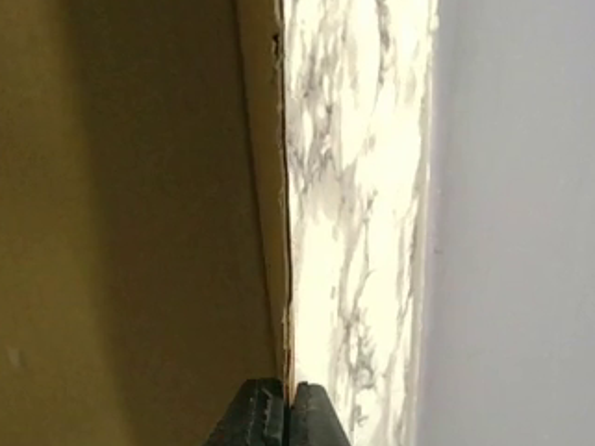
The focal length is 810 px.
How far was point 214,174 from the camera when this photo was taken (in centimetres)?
16.6

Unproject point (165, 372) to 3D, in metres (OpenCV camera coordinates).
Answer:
(-0.030, 0.035, 0.186)

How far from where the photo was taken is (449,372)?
65.9 centimetres

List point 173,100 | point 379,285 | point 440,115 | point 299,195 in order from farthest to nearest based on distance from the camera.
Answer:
point 440,115
point 379,285
point 299,195
point 173,100

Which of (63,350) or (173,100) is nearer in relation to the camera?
(173,100)

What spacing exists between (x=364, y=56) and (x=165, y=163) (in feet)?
0.915

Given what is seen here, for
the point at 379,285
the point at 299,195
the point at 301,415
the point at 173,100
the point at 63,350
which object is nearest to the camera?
the point at 301,415

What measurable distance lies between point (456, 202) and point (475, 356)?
133 millimetres

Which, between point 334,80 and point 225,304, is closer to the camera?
point 225,304

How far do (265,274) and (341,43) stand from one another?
0.259 metres

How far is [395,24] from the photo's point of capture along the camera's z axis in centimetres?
46.4

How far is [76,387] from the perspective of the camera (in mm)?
195

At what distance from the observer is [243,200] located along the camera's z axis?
164mm

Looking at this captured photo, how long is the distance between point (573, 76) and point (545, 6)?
47mm

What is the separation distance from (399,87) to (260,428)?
1.299ft

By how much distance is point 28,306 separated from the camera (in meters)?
0.194

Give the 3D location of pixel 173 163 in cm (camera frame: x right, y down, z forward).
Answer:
(-2.6, -1.2, 17.0)

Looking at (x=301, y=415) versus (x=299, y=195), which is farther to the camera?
(x=299, y=195)

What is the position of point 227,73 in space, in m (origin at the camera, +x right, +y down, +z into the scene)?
(-0.013, -0.029, 0.159)

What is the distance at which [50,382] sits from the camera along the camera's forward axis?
0.644 feet

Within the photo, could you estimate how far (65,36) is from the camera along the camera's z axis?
0.571ft

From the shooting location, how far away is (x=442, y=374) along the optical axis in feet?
2.173

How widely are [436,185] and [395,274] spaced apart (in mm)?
82
